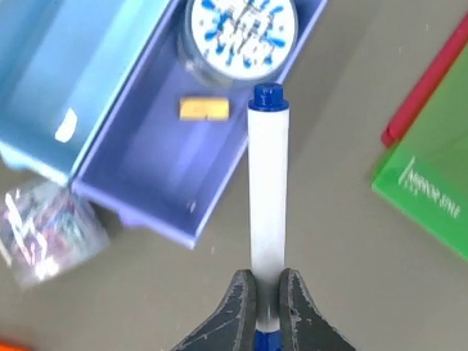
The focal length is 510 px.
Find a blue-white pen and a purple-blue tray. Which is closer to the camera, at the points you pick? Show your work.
Blue-white pen: pixel (268, 115), depth ≈ 11.5 cm
Purple-blue tray: pixel (160, 169), depth ≈ 34.9 cm
Compare the depths: 11.5 < 34.9
Closer: blue-white pen
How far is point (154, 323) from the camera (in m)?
0.36
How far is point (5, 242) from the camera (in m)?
0.29
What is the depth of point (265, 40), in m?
0.28
